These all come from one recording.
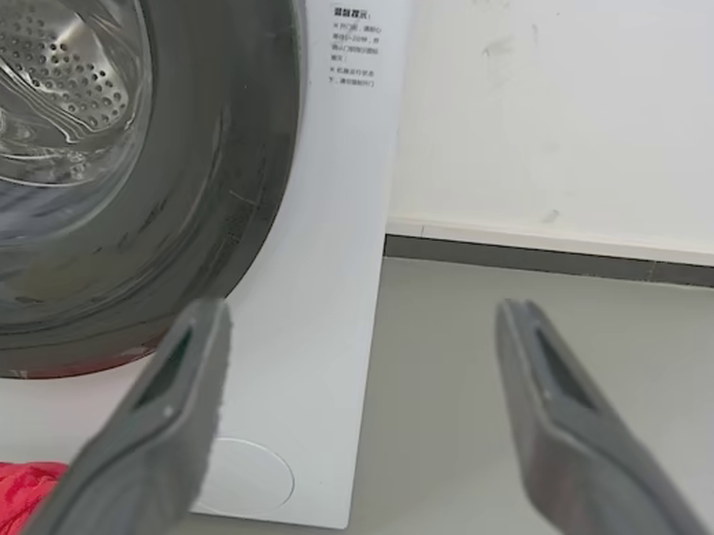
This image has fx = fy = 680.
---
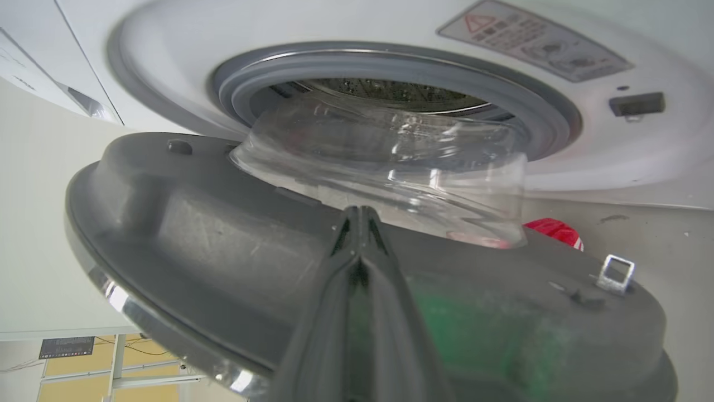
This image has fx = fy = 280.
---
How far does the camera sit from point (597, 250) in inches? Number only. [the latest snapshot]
20.1
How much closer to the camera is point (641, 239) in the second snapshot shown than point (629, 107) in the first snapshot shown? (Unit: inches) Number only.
22.3
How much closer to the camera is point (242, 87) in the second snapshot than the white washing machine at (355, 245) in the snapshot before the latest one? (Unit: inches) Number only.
12.1
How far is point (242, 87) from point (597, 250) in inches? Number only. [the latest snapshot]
25.8
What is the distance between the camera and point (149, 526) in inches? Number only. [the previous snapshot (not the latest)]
3.1
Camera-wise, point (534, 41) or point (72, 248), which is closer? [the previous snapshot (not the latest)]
point (72, 248)
